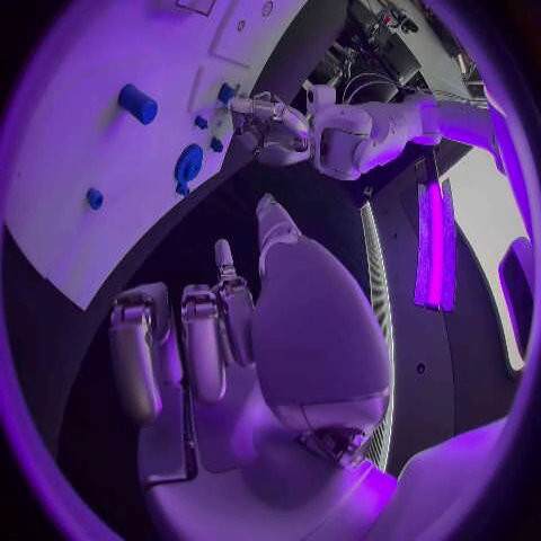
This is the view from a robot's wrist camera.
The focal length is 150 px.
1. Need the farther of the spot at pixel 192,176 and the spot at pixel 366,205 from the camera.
spot at pixel 366,205
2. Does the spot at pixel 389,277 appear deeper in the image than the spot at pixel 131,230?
Yes
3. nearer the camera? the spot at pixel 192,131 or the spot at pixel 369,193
spot at pixel 192,131
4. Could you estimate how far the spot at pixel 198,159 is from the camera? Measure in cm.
22.1
